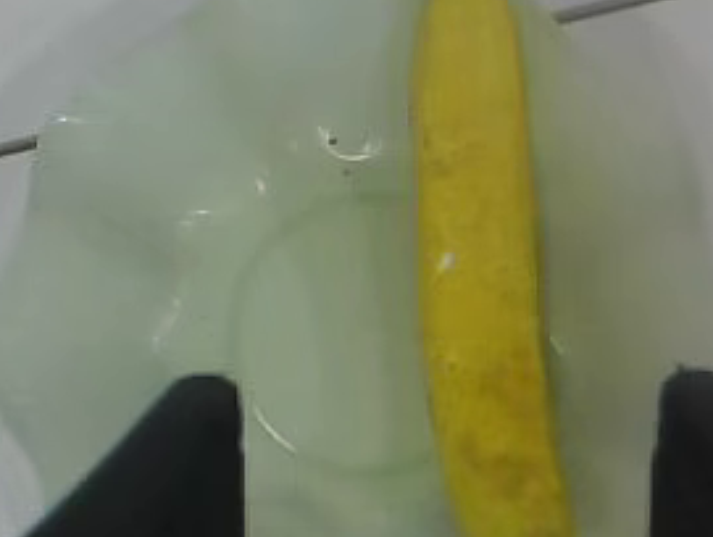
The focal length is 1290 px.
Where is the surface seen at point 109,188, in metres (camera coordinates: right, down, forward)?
(-0.077, -0.025, 0.408)

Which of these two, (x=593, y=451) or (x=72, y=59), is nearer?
(x=593, y=451)

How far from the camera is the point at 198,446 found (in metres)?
0.104

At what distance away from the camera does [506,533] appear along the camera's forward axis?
37.6cm

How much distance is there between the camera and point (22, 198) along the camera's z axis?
44.7 cm

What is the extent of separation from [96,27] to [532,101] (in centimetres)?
16.0

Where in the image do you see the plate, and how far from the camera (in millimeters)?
[106,330], 407 millimeters

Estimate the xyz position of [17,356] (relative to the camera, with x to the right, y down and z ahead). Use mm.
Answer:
(-98, 25, 388)

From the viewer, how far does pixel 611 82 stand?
42.9 centimetres

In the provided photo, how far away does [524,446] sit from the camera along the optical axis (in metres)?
0.383

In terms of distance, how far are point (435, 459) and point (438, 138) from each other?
4.06 inches

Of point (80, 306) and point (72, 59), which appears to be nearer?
point (80, 306)

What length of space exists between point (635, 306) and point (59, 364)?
0.181 metres

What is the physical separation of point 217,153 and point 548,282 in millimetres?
117

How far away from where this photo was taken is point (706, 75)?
446mm

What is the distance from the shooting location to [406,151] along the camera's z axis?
435 millimetres

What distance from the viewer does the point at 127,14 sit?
46.0 cm
